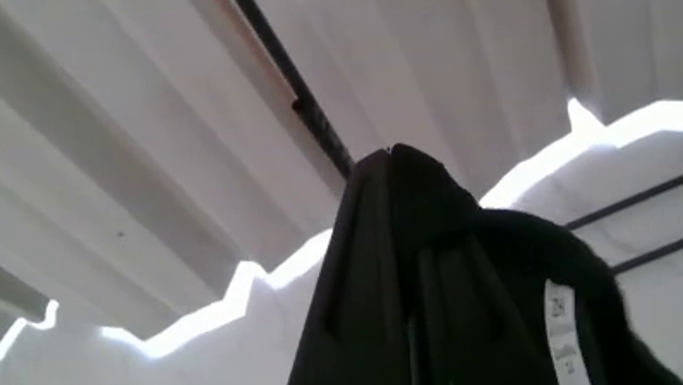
**Compare pixel (127,26) with pixel (599,229): which one is closer to the camera?**
Pixel (127,26) is the nearer one.

**Work out which of pixel (165,272) and pixel (139,69) is closer to the camera.**
Pixel (139,69) sits closer.

**Give me the depth of pixel (218,107).**
4.0 feet from the camera.

**What depth does the camera see pixel (471,38) at?**
Depth: 3.8 feet.

**Checking: how far is pixel (632,275) from my camera right now?**
I'd say 4.0 feet.

